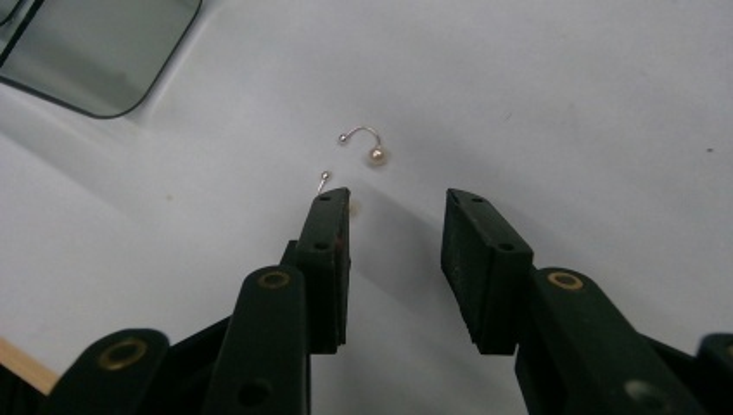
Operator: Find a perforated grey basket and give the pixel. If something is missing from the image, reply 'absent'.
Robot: absent
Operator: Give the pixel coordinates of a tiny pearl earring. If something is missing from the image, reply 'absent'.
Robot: (377, 154)
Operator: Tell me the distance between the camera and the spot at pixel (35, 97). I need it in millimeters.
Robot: 131 millimeters.
